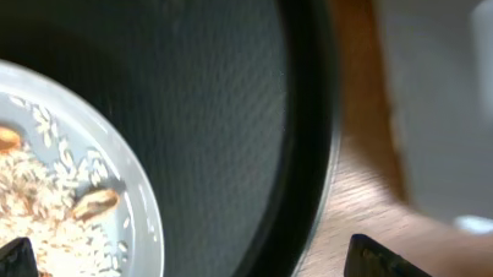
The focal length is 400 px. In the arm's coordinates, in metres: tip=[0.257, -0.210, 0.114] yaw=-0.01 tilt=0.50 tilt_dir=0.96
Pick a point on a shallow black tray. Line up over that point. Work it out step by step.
Shallow black tray: at (162, 11)
Spot straight below the gripper: (132, 178)
Gap right in the image ≈ 0.016 m
Gap up in the image ≈ 0.081 m
Image right, in the arm's axes = (cos(yaw), sin(yaw)) = (cos(-0.01), sin(-0.01)) = (1.000, -0.010)
Image up, in the arm's axes = (-sin(yaw), cos(yaw)) = (0.010, 1.000)
Move = gap right · image right + gap up · image up = 0.016 · (1.000, -0.010) + 0.081 · (0.010, 1.000) = (0.017, 0.081) m
Goal = tip + move = (0.257, -0.210) + (0.017, 0.081) = (0.274, -0.129) m
Distance to move = √(0.017² + 0.081²) = 0.083 m
Lined up before the move (within 0.02 m)? 0.083 ≥ 0.02, so no
